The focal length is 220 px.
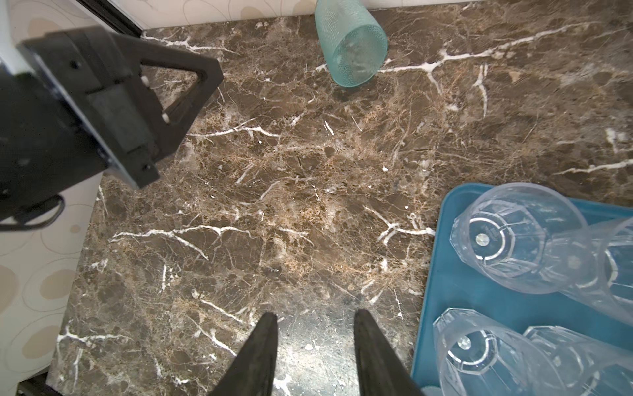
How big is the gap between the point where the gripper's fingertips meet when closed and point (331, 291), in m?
0.225

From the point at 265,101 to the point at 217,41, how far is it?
175 millimetres

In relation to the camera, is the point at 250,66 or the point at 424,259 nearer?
the point at 424,259

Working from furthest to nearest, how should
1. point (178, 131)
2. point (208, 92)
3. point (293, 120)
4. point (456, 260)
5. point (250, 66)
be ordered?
point (250, 66) > point (293, 120) > point (456, 260) > point (208, 92) > point (178, 131)

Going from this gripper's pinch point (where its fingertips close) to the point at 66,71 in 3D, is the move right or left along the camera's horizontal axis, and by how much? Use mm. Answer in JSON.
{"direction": "left", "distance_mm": 101}

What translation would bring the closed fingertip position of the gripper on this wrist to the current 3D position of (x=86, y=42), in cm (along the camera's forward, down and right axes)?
(-0.2, -11.1, -9.7)

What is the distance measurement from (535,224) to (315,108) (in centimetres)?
30.0

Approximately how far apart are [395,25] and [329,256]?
13.42 inches

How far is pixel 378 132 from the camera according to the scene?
0.323 m

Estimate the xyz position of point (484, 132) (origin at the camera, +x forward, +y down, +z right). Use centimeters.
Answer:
(28.6, -7.8, 21.9)

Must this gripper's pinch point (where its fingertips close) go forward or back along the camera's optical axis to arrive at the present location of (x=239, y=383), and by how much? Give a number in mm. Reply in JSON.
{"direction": "back", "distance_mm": 35}

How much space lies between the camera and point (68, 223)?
1.474ft

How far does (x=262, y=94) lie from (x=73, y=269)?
0.517m

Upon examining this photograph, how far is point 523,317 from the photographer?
24.3 cm

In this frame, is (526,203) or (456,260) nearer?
(526,203)

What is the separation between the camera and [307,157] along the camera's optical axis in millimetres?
347

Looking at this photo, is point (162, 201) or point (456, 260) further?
point (162, 201)

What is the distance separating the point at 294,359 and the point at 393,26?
0.479 m

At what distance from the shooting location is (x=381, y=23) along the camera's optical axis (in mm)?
348

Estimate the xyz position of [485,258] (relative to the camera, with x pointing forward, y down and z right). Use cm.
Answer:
(25.7, 6.7, 19.7)

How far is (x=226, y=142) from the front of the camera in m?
0.393

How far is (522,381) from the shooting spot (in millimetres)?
201

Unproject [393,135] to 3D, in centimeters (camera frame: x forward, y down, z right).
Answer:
(31.7, -8.2, 11.1)

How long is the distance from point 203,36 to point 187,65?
386mm

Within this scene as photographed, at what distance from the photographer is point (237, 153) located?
38.3cm

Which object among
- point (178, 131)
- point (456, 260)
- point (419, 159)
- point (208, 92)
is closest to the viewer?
point (178, 131)

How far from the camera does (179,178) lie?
410mm
